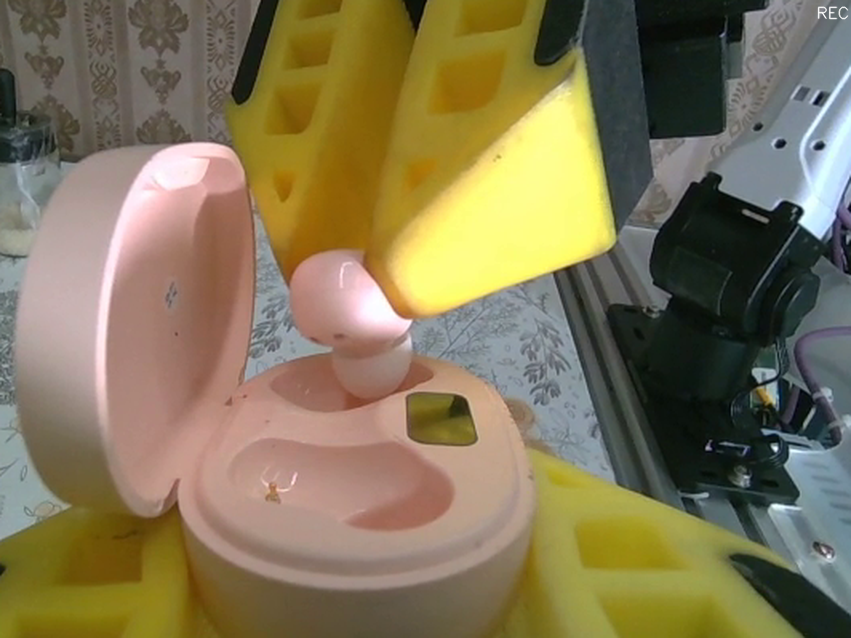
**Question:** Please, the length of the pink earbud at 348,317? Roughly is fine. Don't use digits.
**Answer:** two centimetres

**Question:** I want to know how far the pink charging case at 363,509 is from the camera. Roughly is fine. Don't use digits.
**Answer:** seven centimetres

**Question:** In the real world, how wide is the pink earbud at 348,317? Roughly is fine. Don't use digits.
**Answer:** one centimetre

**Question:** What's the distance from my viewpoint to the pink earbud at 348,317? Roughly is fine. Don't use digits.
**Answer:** eight centimetres

